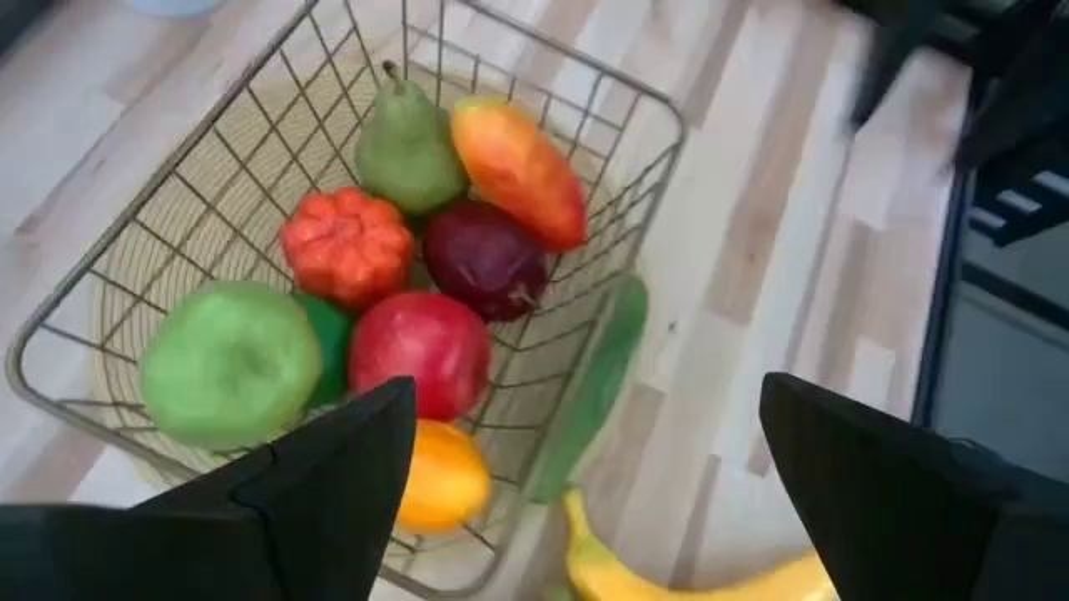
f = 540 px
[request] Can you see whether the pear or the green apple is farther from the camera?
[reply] the pear
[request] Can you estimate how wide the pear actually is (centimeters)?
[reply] around 6.2 cm
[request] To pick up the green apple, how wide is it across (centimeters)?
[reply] around 7.1 cm
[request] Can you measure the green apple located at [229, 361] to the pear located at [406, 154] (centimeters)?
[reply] around 16.7 cm
